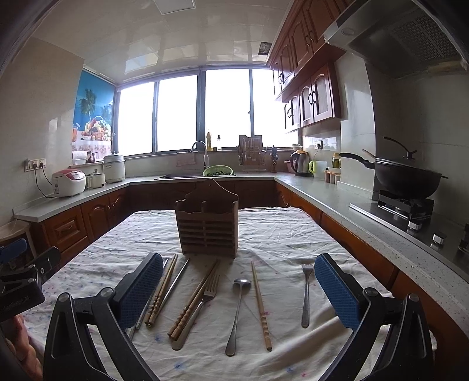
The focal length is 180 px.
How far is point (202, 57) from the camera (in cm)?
170.6
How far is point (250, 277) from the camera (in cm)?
35.0
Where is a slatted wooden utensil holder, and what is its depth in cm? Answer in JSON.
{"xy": [207, 224], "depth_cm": 41.3}
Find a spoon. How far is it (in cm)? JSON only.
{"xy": [238, 311], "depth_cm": 25.7}
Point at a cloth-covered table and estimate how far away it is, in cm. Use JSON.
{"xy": [278, 234], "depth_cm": 54.0}
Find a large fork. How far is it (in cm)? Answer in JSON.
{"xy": [202, 302], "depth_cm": 27.6}
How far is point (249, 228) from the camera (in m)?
0.602
